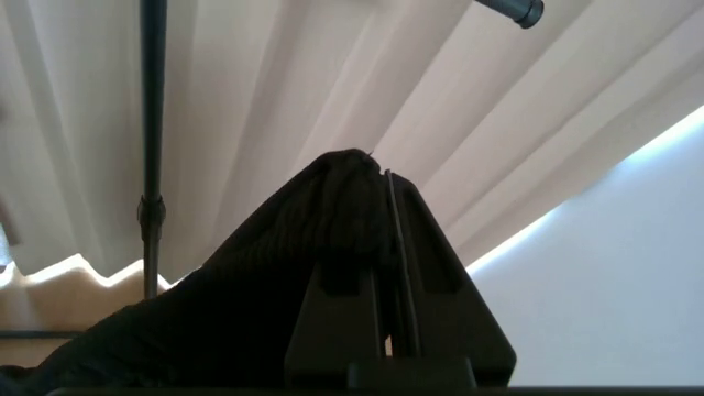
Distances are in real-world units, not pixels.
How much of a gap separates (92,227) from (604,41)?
1.19m

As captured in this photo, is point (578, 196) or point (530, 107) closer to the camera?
point (530, 107)

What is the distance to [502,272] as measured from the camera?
48.33 inches

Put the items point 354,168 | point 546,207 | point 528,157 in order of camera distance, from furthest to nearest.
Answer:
point 546,207
point 528,157
point 354,168

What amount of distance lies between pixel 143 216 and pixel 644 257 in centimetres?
105.2

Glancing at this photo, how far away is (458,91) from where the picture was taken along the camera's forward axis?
718mm

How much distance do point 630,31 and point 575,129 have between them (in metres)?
0.25

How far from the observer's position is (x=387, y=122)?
75.6 centimetres

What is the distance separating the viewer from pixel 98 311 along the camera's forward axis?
107.0cm

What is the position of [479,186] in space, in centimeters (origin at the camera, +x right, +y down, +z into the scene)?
(35.6, -3.2, 99.9)

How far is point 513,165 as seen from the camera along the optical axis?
0.94 m

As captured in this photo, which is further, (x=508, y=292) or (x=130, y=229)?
(x=508, y=292)

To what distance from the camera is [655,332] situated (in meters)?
0.80

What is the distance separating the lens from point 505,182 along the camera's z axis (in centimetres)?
99.9

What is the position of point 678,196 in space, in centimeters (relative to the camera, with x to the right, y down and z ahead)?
(75.0, -0.4, 81.8)

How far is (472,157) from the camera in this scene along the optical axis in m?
0.89

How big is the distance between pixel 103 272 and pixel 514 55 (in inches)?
49.01

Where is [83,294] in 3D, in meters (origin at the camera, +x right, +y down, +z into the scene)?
(-0.822, 0.295, 1.088)

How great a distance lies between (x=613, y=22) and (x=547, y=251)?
67.2 centimetres

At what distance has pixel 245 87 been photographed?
2.300ft

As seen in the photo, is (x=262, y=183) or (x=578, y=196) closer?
(x=262, y=183)

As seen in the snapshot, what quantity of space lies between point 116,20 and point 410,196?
2.045 ft

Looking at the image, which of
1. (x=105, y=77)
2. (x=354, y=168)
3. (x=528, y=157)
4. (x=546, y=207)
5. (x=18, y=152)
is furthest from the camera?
(x=546, y=207)
